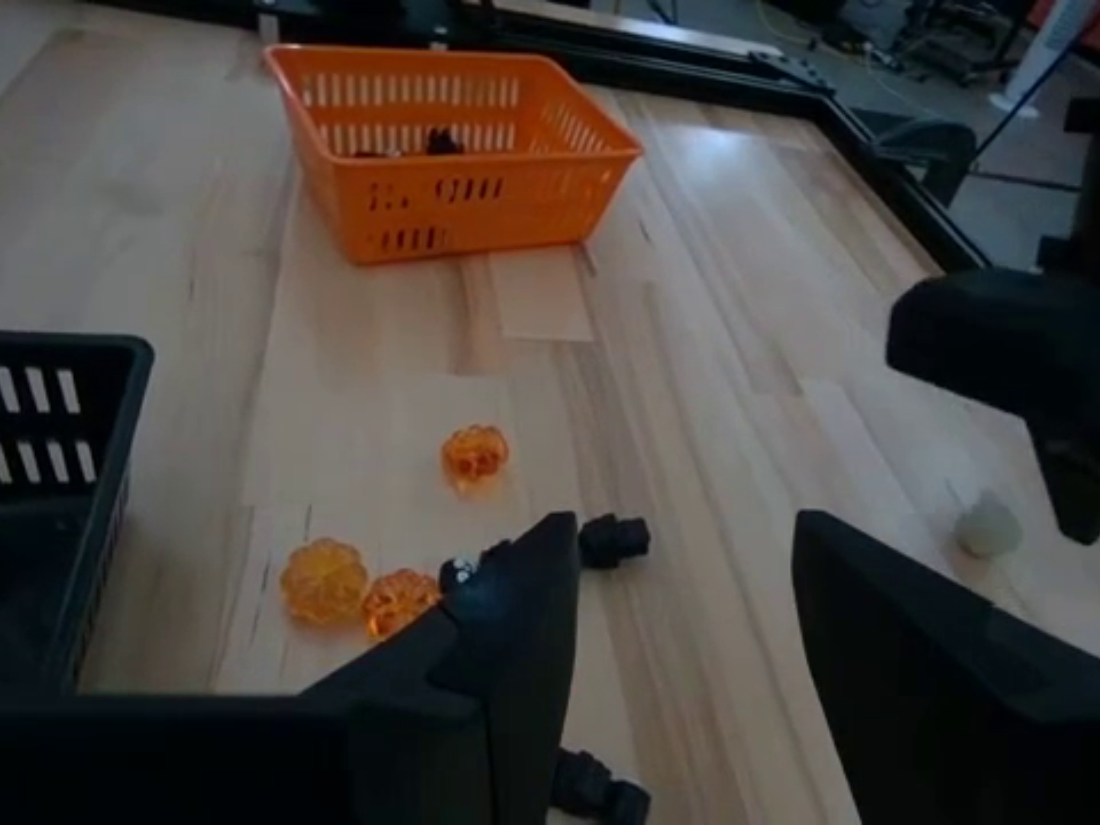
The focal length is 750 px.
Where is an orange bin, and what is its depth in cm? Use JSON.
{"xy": [413, 205], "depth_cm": 32.2}
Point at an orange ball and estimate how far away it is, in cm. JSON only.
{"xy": [321, 580], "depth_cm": 20.8}
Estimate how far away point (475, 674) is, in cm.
6.2
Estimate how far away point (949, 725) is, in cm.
6.6
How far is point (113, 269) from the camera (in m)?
0.294
